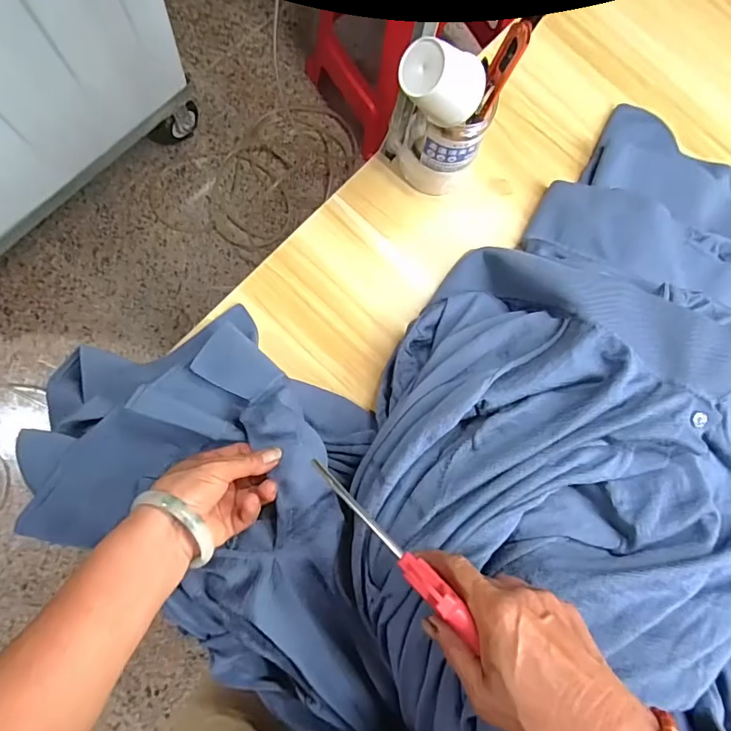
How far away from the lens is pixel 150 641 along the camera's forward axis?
3.532 ft

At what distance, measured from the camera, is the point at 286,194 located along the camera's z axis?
1286 millimetres

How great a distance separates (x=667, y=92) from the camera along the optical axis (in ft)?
2.029

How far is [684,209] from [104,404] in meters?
0.643

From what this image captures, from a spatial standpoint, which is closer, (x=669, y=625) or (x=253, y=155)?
(x=669, y=625)

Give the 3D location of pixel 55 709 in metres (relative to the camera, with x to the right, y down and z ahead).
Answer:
(-0.178, 0.197, 0.274)

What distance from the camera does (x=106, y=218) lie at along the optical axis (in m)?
1.236

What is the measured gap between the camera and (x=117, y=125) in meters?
1.018

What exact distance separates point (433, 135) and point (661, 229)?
257 mm

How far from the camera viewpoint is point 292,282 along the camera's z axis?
1.740ft

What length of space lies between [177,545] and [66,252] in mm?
1146

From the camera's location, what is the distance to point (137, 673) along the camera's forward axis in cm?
105.9

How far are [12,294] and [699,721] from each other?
1460mm

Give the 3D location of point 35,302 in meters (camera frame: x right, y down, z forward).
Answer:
(-0.820, -0.157, 1.187)

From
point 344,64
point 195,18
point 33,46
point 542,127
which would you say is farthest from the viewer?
point 195,18

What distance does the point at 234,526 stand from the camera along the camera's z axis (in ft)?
1.302

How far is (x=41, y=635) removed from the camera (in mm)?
287

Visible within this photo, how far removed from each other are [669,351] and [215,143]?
125.8 centimetres

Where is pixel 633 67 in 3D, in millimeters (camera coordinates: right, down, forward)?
(349, -388, 621)

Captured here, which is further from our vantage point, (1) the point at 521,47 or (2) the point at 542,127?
(2) the point at 542,127

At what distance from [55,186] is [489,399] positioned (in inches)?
42.50

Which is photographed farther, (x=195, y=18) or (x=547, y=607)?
(x=195, y=18)

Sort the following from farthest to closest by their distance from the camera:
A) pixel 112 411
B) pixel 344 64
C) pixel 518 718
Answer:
pixel 344 64
pixel 112 411
pixel 518 718
